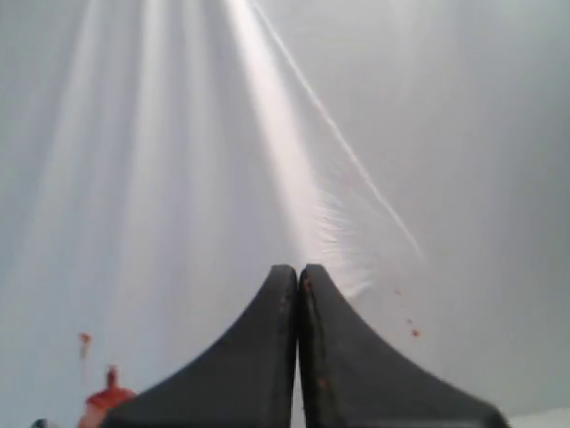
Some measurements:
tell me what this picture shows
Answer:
a dark two-fingered gripper pokes up from the bottom in front of a creased white sheet-like backdrop with a few reddish spots, and there's a blurry red thing at the lower left.
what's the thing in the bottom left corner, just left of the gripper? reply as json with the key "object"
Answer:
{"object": "a blurry red thing, partly cut off by the bottom edge"}
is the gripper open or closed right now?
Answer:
closed, or very nearly
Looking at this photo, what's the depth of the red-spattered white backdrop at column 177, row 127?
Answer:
0.744 m
